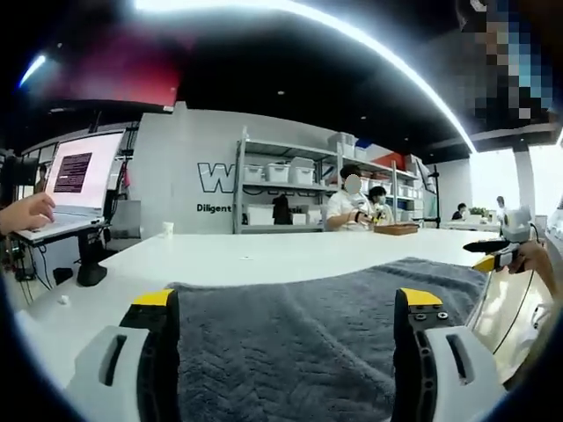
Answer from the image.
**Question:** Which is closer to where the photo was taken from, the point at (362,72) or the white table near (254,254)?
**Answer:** The white table near (254,254)

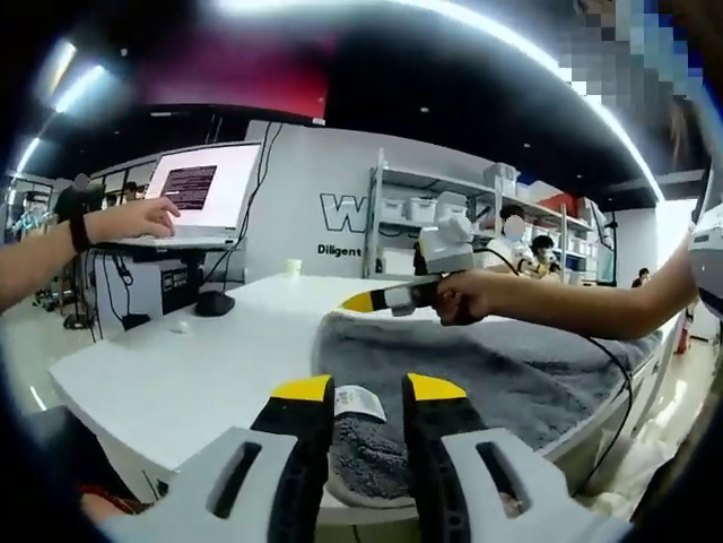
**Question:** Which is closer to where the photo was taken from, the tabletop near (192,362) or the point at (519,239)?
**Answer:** The tabletop near (192,362)

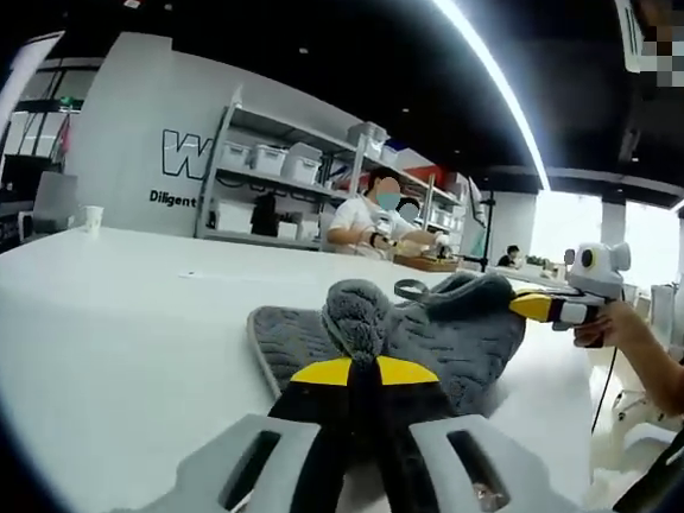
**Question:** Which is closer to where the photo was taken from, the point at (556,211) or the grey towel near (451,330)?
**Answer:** The grey towel near (451,330)

